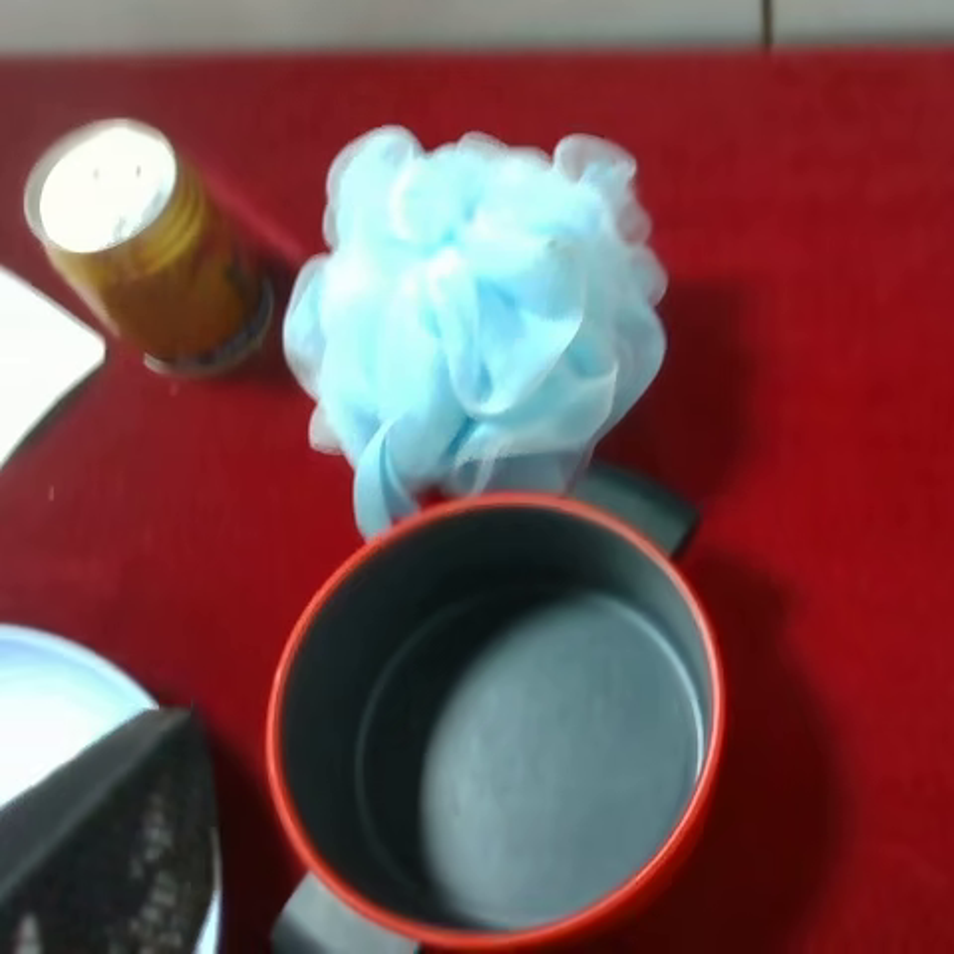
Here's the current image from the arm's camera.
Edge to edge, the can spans 6.4 cm.
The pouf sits 40.3 cm from the camera.
